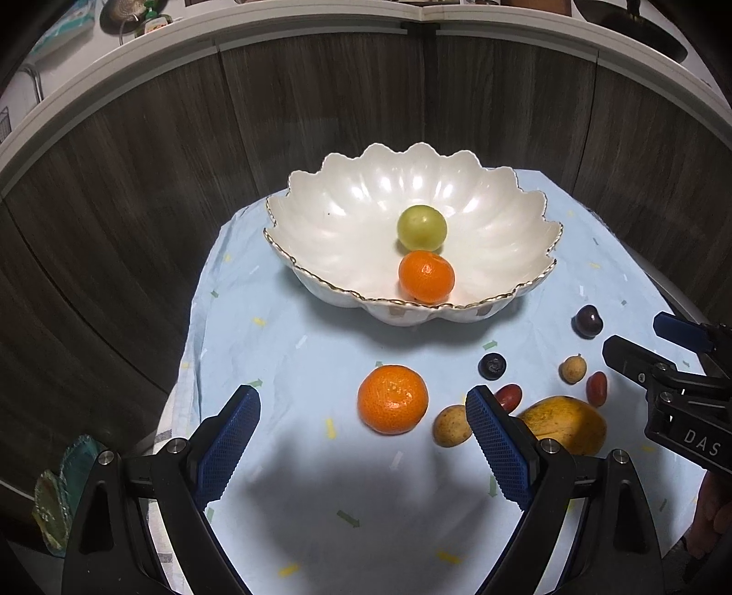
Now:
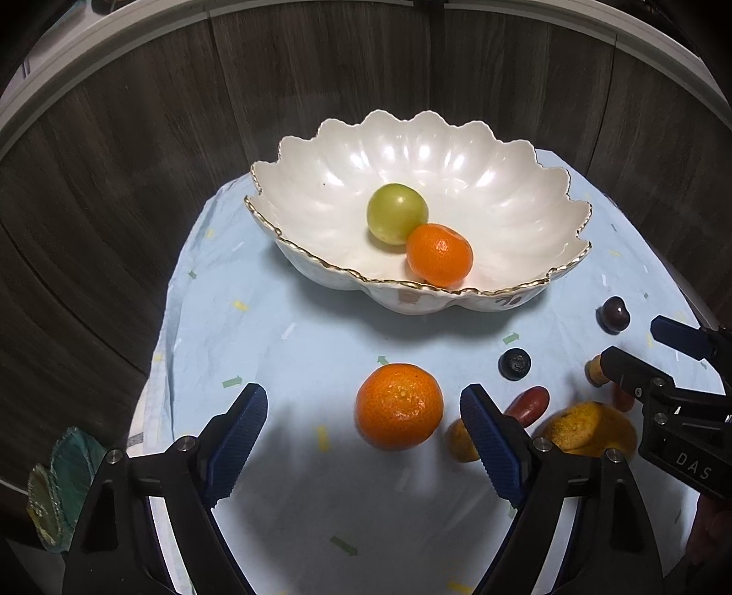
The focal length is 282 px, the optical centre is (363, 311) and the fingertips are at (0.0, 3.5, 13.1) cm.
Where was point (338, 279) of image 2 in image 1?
[343, 299]
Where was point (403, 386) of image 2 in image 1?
[393, 381]
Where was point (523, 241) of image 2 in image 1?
[501, 261]
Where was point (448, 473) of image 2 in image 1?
[434, 455]
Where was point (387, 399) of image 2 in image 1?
[381, 391]
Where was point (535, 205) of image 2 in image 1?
[514, 227]
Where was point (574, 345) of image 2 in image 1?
[549, 349]
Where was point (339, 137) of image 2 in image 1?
[342, 170]
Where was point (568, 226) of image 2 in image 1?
[540, 246]
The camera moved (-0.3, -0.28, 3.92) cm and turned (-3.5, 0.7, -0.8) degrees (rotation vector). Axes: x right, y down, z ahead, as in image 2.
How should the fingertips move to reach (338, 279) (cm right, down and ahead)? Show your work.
Same point in image 1: (343, 299)
Lens distortion: small
With the camera's turn undone = (343, 299) rotated by (3.5, -0.7, 0.8) degrees = (340, 281)
Shift in x = 340 - 338 = 2 px, too small to triangulate
Estimated depth: about 14.6 cm
Right of the camera = (x - centre x) * depth / focal length = (338 - 363) * 14.6 / 282 = -1.3 cm
Down from the camera = (y - centre y) * depth / focal length = (279 - 311) * 14.6 / 282 = -1.7 cm
Offset = (right, down, depth) - fingertips = (-1.3, -1.7, 14.6) - (0.0, 3.5, 13.1) = (-1.3, -5.2, 1.5) cm
Would closing now pinch that exact spot? no
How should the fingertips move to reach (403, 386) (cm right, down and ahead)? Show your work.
Same point in image 1: (393, 381)
Lens distortion: small
With the camera's turn undone = (393, 381) rotated by (3.5, -0.7, 0.8) degrees = (388, 363)
Shift in y = 363 - 386 = -23 px
Pixels from centre = 363 - 311 = 52 px
Depth = (focal length * move down - pixels from centre * move ahead) / shift = (282 * (-0.28) - 52 * 3.92) / (-23) = (-78.96 - 203.84) / (-23) = -282.8 / (-23) = 12.3 cm
Right of the camera = (x - centre x) * depth / focal length = (403 - 363) * 12.3 / 282 = 1.7 cm
Down from the camera = (y - centre y) * depth / focal length = (386 - 311) * 12.3 / 282 = 3.3 cm
Offset = (right, down, depth) - fingertips = (1.7, 3.3, 12.3) - (0.0, 3.5, 13.1) = (1.7, -0.2, -0.8) cm
Would closing now pinch that exact spot? yes
